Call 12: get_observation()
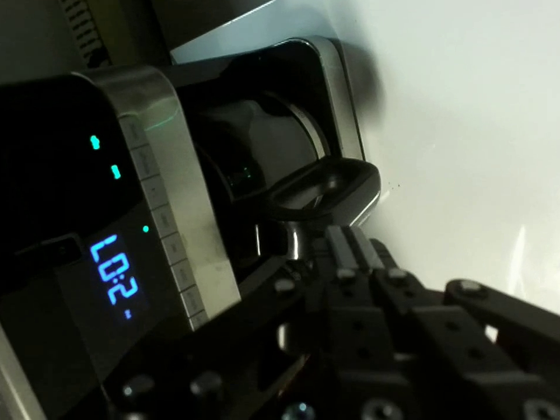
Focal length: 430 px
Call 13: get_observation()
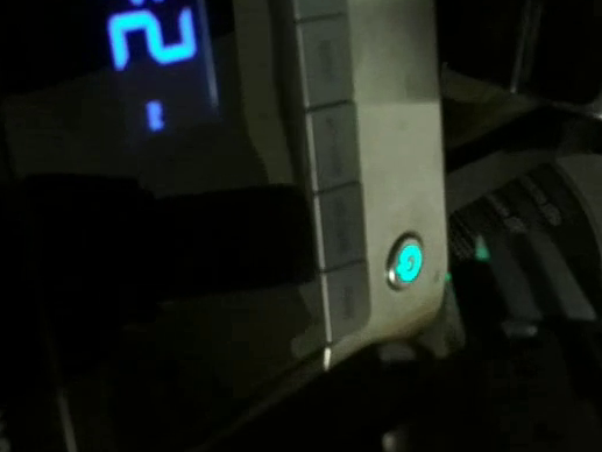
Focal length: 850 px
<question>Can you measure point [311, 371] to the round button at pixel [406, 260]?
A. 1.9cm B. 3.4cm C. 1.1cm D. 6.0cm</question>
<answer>B. 3.4cm</answer>
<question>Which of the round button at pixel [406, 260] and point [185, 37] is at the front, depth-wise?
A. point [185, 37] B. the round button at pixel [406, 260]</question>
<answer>A. point [185, 37]</answer>
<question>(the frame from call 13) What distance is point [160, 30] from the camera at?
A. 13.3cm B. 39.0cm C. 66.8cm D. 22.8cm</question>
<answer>A. 13.3cm</answer>
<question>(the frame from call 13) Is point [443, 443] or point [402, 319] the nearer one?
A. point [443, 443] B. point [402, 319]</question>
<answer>A. point [443, 443]</answer>
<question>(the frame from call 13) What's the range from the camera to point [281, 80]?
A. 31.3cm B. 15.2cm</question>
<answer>B. 15.2cm</answer>
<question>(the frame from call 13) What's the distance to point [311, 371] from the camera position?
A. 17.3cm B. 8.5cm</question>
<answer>A. 17.3cm</answer>
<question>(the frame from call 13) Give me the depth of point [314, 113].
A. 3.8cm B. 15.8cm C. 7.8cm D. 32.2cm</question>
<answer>B. 15.8cm</answer>
